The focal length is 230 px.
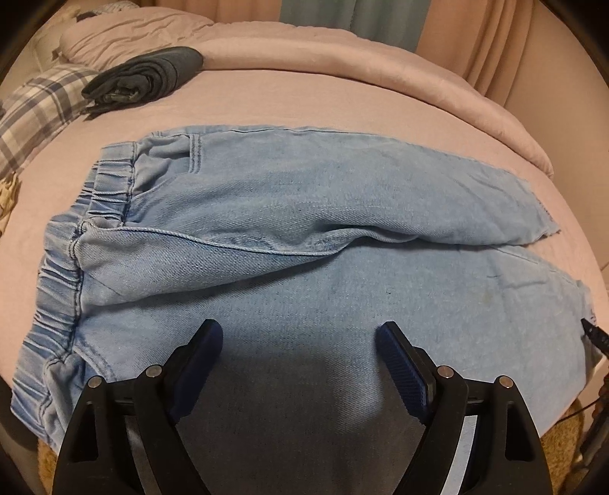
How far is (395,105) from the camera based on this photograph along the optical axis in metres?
0.362

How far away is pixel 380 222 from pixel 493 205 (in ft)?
0.500

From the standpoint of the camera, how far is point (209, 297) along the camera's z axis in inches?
4.53

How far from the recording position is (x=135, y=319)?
100 mm

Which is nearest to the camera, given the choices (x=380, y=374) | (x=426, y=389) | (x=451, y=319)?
(x=426, y=389)

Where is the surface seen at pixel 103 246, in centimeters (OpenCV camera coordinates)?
(-9.9, -0.7, 8.5)

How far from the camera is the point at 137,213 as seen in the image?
12.1cm

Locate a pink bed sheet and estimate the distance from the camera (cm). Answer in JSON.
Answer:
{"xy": [267, 103], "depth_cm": 27.9}

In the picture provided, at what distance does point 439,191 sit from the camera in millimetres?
158

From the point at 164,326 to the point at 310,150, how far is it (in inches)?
6.77

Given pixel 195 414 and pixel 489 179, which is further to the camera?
pixel 489 179

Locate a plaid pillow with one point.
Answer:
(42, 103)

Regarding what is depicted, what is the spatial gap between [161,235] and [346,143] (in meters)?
0.182

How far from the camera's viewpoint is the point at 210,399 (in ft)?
0.294

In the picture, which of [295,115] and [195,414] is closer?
[195,414]

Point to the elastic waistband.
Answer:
[61,274]

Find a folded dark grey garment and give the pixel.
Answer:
(145, 76)

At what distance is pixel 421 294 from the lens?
0.130m

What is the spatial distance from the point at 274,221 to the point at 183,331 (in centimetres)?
7.4

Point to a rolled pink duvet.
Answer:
[343, 50]

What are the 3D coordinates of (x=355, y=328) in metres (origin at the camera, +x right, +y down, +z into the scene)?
(0.026, 0.034, 0.114)

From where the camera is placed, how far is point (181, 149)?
16.4cm
